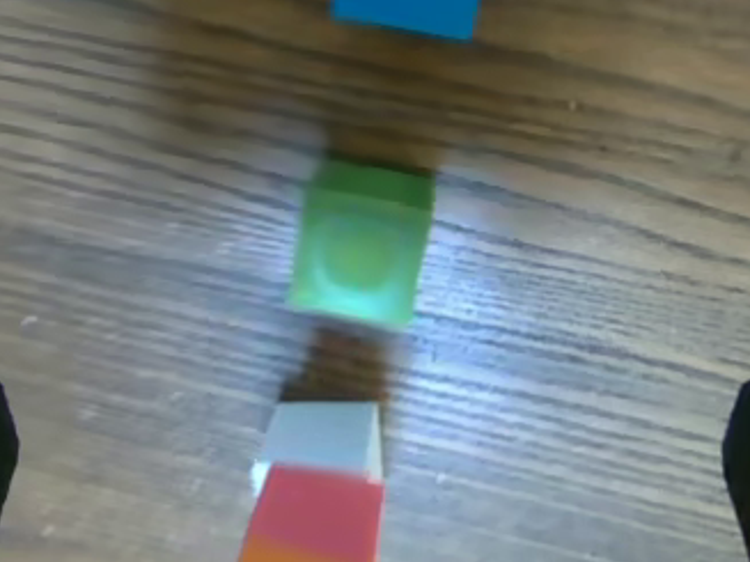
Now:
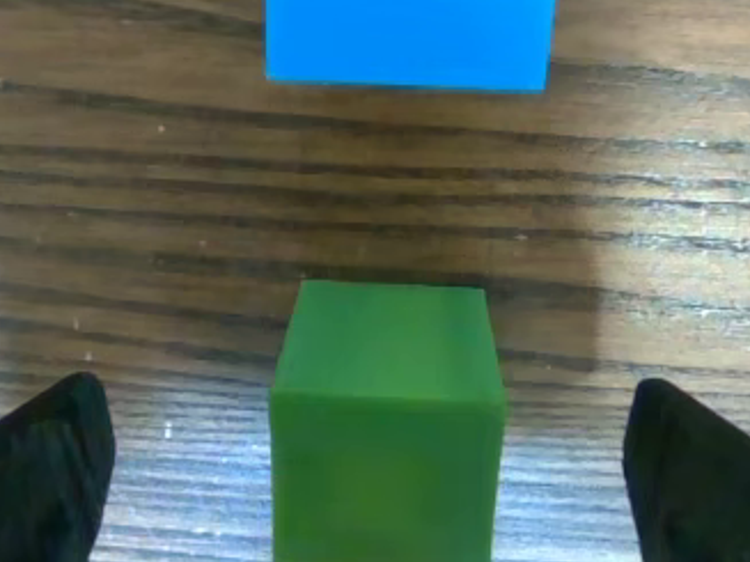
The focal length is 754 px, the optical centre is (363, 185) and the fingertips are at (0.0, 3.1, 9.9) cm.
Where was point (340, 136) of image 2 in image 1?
[361, 70]
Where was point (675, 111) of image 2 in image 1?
[557, 83]
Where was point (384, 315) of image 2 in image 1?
[371, 176]
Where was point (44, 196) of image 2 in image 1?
[181, 82]
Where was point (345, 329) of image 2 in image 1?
[348, 177]
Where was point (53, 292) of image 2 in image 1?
[173, 148]
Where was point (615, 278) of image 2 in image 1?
[514, 184]
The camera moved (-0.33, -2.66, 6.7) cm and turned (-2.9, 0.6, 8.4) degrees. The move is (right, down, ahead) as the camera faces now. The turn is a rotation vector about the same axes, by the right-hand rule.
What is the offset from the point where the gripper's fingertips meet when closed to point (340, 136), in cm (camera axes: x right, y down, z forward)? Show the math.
In image 1: (361, 70)
Lens distortion: small
With the camera's turn undone = (361, 70) rotated by (2.9, -0.6, -8.4) degrees = (333, 33)
Disparity in y = 33 - 136 = -103 px
Pixels from centre = 33 - 185 = -152 px
Depth = (focal length * move down - pixels from centre * move ahead) / disparity = (754 * (-2.66) - (-152) * 6.7) / (-103) = (-2005.64 - (-1018.4)) / (-103) = -987.24 / (-103) = 9.6 cm
Right of the camera = (x - centre x) * depth / focal length = (340 - 363) * 9.6 / 754 = -0.3 cm
Down from the camera = (y - centre y) * depth / focal length = (136 - 185) * 9.6 / 754 = -0.6 cm
Offset = (right, down, depth) - fingertips = (-0.3, -0.6, 9.6) - (0.0, 3.1, 9.9) = (-0.3, -3.7, -0.3) cm
If I closed now, would that point be between the fingertips? no
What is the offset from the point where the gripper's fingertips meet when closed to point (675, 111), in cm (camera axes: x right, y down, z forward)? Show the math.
In image 1: (557, 83)
Lens distortion: small
With the camera's turn undone = (557, 83) rotated by (2.9, -0.6, -8.4) degrees = (530, 17)
Disparity in x = 530 - 675 = -145 px
Pixels from centre = 530 - 363 = 167 px
Depth = (focal length * move right - pixels from centre * move ahead) / disparity = (754 * (-0.33) - 167 * 6.7) / (-145) = (-248.82 - 1118.9) / (-145) = -1367.72 / (-145) = 9.4 cm
Right of the camera = (x - centre x) * depth / focal length = (675 - 363) * 9.4 / 754 = 3.9 cm
Down from the camera = (y - centre y) * depth / focal length = (111 - 185) * 9.4 / 754 = -0.9 cm
Offset = (right, down, depth) - fingertips = (3.9, -0.9, 9.4) - (0.0, 3.1, 9.9) = (3.9, -4.0, -0.5) cm
If I closed now, would that point be between the fingertips? no
